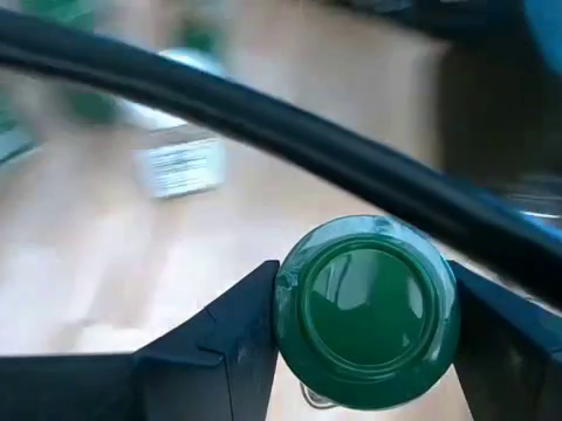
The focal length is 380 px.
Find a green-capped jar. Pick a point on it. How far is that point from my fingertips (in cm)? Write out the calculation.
Where the fingertips would meet: pixel (360, 277), depth ≈ 10.9 cm
Green-capped jar: pixel (365, 306), depth ≈ 8.0 cm
Forward = object depth - fingertip depth = 8.0 - 10.9 = -2.9 cm
Right of the fingertips ≈ -0.2 cm
Down from the fingertips ≈ 0.1 cm
Total distance = √(forward² + right² + down²) = √((-2.9)² + (-0.2)² + 0.1²) = 2.9 cm
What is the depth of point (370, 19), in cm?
46.3
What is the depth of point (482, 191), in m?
0.329
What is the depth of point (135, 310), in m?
0.262
